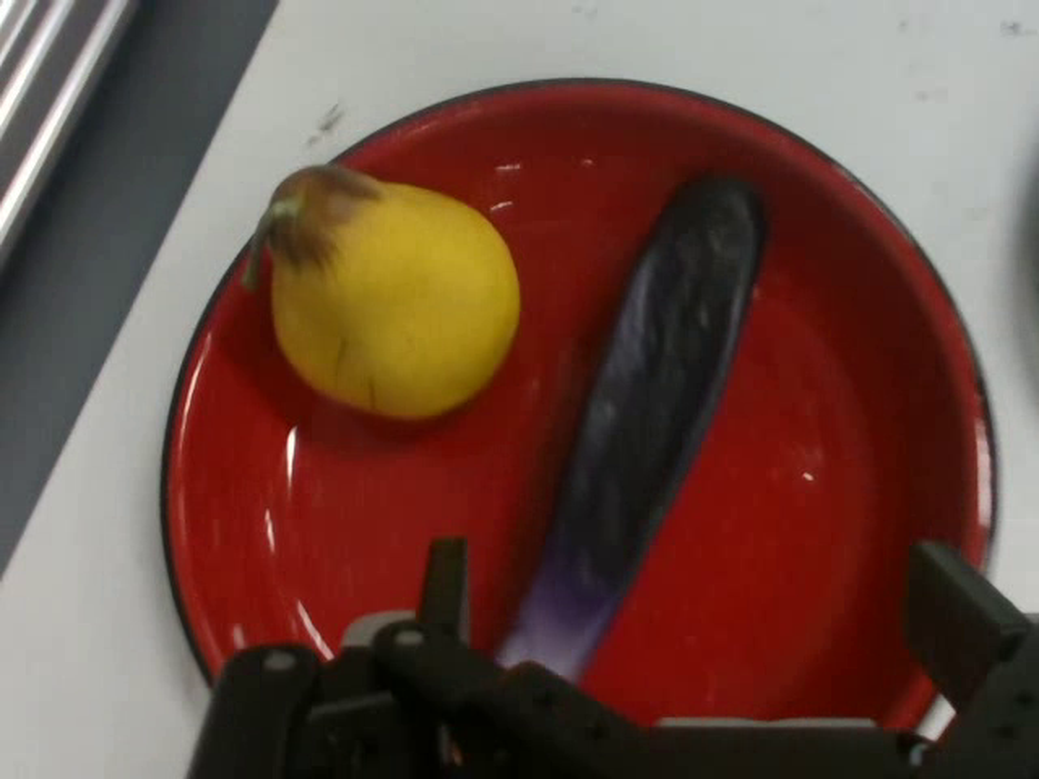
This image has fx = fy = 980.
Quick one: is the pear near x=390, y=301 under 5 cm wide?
no
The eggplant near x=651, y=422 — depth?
roughly 29.9 cm
